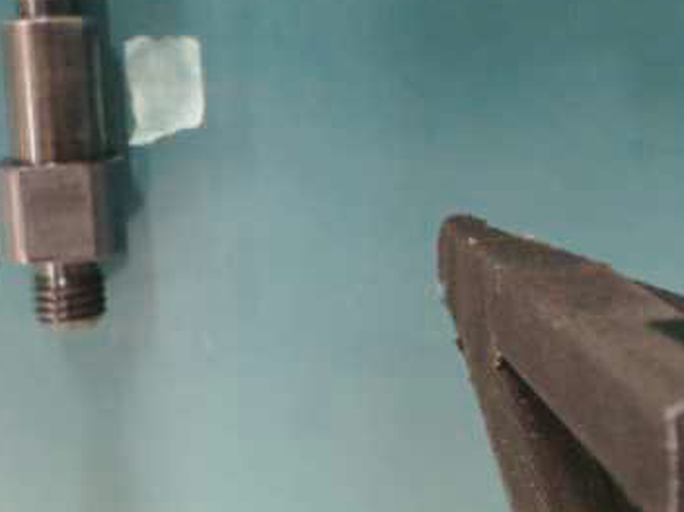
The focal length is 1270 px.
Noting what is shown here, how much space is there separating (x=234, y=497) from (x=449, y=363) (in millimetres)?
43

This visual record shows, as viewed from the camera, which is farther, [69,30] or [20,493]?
[20,493]

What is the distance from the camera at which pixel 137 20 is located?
0.627 ft

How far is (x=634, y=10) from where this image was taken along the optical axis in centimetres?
20.3

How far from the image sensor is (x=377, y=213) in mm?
205

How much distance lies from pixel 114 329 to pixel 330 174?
4.3cm

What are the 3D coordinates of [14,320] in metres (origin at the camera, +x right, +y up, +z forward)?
(-0.053, -0.010, 0.201)

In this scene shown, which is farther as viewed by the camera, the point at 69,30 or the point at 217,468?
the point at 217,468

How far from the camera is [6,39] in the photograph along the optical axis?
17.8cm

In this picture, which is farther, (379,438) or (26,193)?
(379,438)

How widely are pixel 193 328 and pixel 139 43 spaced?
47mm

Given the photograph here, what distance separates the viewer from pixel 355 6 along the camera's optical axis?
19.6 centimetres

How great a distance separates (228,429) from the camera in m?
0.212

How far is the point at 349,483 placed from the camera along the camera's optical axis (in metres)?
0.218

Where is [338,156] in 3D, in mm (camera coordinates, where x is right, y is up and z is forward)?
(-1, 16, 202)

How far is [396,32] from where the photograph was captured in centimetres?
19.8

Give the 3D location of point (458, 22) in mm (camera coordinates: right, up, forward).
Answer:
(18, 37, 199)

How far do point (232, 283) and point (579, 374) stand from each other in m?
0.103

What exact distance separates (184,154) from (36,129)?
26 mm

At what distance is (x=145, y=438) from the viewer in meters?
0.210
